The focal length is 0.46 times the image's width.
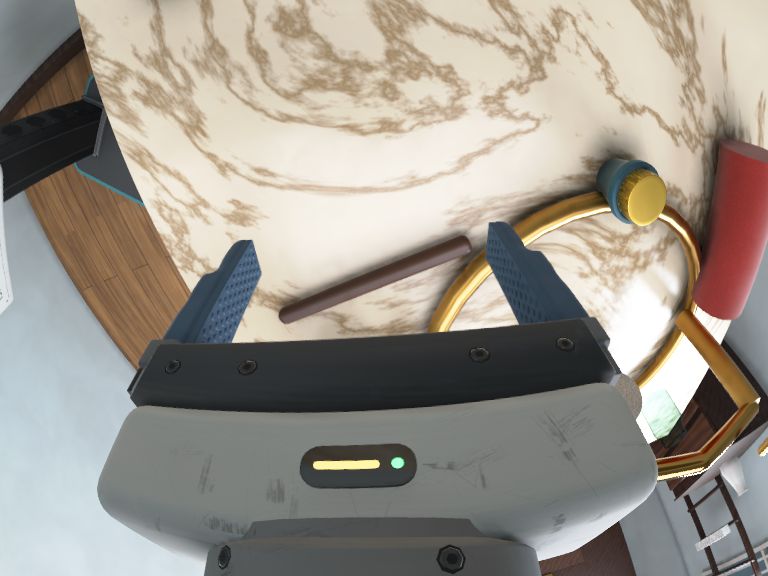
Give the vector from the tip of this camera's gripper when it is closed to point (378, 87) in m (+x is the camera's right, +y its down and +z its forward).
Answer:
(0.001, -0.162, 0.119)

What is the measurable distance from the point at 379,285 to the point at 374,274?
1.3 centimetres

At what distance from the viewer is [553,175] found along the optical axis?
33.0cm

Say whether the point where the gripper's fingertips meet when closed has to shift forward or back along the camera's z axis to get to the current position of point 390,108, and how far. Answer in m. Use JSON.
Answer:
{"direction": "forward", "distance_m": 0.131}

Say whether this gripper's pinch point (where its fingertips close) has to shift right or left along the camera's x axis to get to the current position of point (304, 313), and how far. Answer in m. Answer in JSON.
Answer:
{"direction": "left", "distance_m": 0.086}

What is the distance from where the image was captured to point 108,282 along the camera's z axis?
141.0cm

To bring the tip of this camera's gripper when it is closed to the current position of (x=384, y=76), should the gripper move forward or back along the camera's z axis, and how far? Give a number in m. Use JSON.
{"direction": "forward", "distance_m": 0.113}

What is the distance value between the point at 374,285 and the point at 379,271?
0.016 metres

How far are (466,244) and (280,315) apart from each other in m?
0.228

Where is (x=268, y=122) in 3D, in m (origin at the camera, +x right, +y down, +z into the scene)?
(-0.109, -0.157, 0.295)

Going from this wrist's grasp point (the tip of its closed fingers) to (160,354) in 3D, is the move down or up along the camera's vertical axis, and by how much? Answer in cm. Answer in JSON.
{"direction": "down", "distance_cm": 3.6}

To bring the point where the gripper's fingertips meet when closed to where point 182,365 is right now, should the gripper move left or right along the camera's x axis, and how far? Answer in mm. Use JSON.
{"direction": "left", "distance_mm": 42}

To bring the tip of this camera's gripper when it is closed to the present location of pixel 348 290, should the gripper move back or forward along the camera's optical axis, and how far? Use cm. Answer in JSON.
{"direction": "forward", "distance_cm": 22.1}

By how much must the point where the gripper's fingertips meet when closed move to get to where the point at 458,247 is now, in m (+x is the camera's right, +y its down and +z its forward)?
(0.083, -0.023, 0.194)

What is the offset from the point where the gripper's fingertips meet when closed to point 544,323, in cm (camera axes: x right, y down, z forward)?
(4.5, 2.8, -8.5)

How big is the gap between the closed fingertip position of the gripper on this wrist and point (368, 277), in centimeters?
21.7

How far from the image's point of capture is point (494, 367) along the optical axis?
6.8cm

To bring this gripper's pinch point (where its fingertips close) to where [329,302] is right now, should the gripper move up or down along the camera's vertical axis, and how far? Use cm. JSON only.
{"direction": "down", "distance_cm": 3.5}

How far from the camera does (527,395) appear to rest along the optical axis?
0.063 m

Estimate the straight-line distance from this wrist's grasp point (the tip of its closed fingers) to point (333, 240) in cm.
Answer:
21.5
